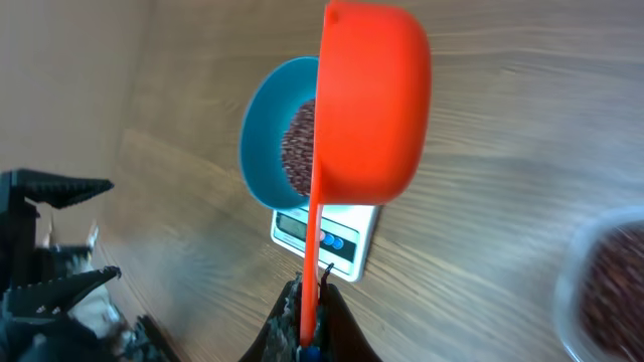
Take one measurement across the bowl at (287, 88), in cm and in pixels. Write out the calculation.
Physical size ≈ 16.2 cm
Edges: (270, 207), (282, 64)
Apparent size = √((282 - 270)² + (207 - 64)²) = 144 px
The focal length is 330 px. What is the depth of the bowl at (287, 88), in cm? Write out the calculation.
Distance = focal length × physical size / apparent size = 330 × 16.2 / 144 = 37.1 cm
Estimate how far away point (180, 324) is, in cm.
61.6
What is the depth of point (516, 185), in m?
0.30
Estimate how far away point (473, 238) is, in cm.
31.7
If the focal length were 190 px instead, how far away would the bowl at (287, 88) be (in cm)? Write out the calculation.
Distance = focal length × physical size / apparent size = 190 × 16.2 / 144 = 21.4 cm
